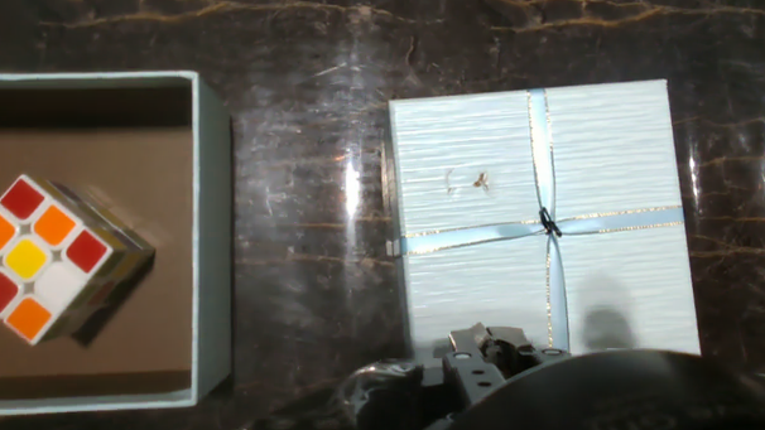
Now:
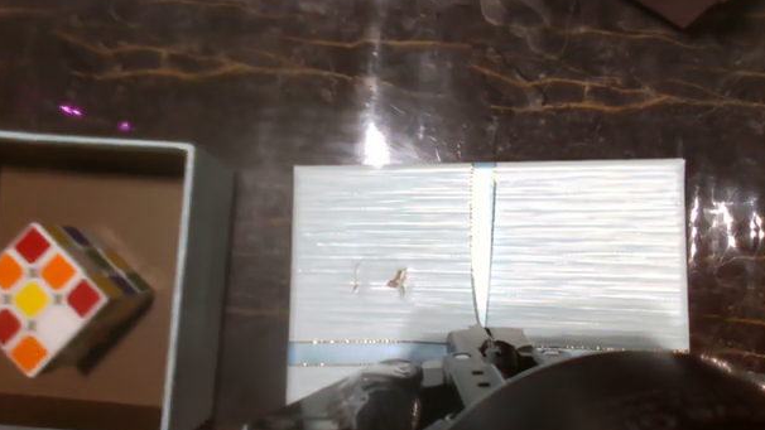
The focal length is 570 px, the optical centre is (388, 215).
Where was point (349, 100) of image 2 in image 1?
[344, 31]
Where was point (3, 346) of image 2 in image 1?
out of view
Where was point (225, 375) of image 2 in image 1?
[241, 329]
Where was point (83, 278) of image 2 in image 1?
[84, 229]
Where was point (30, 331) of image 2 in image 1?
[28, 293]
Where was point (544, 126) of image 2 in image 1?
[546, 45]
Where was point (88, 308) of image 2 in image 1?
[93, 261]
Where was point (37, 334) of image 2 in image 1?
[36, 297]
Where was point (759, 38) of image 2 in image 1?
out of view
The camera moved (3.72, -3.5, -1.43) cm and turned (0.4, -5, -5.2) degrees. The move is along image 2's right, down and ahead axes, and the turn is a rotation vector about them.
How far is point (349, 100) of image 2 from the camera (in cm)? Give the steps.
Same point in image 1: (344, 31)
Lens distortion: small
With the camera's turn undone = (344, 31) rotated by (-0.4, 5, 5.2) degrees = (410, 35)
Parallax in y = 35 - 100 = -65 px
Pixels from centre = 35 - 215 = -180 px
Depth = (focal length * move down - pixels from centre * move ahead) / parallax = (570 * (-3.5) - (-180) * (-1.43)) / (-65) = (-1995 - 257.4) / (-65) = -2252.4 / (-65) = 34.7 cm
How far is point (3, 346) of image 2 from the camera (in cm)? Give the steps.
Same point in image 1: out of view, so can't triangulate
Depth by eye ≈ 28.3 cm
